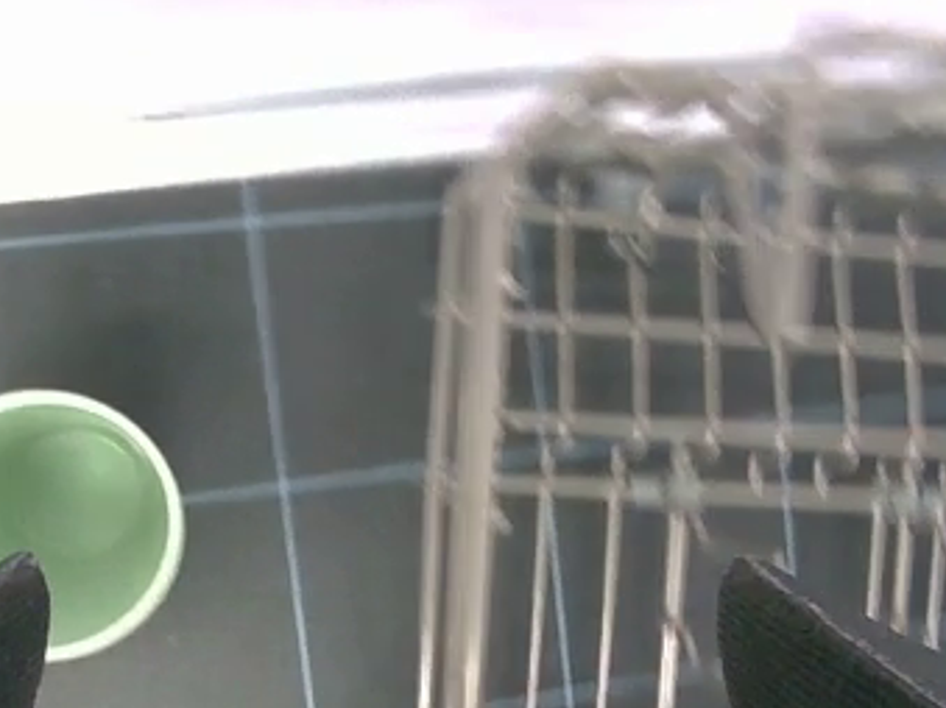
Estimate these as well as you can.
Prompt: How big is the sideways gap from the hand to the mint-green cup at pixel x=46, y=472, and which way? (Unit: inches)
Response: left: 5.2

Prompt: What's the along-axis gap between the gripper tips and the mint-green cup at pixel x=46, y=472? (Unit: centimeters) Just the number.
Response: 18.4

